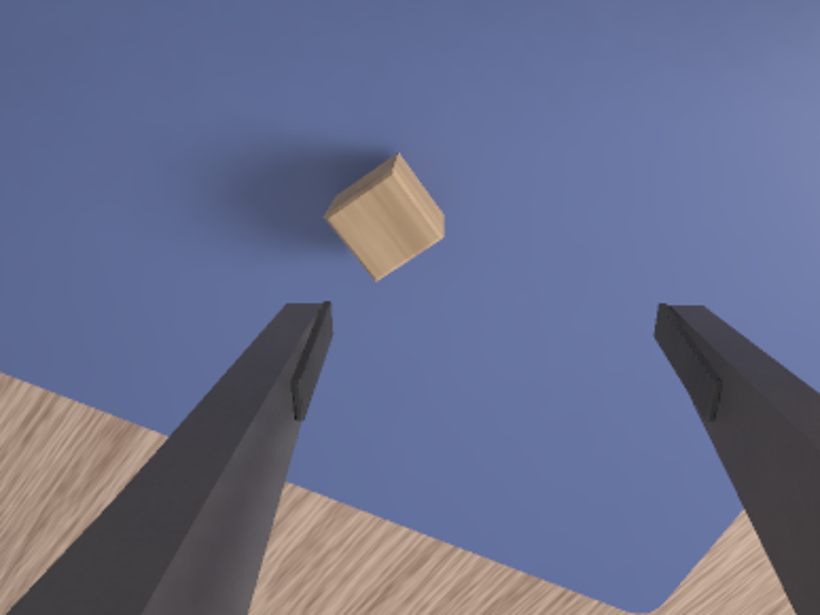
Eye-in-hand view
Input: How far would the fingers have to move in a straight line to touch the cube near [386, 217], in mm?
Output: The cube near [386, 217] sits 105 mm from the gripper's fingertips.
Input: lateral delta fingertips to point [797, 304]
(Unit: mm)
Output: Relative to the jaws, the side-to-side position of point [797, 304] is 143 mm to the right.
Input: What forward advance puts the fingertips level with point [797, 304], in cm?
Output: In the pointing direction, the distance still to close between the jaws and point [797, 304] is 13.0 cm.
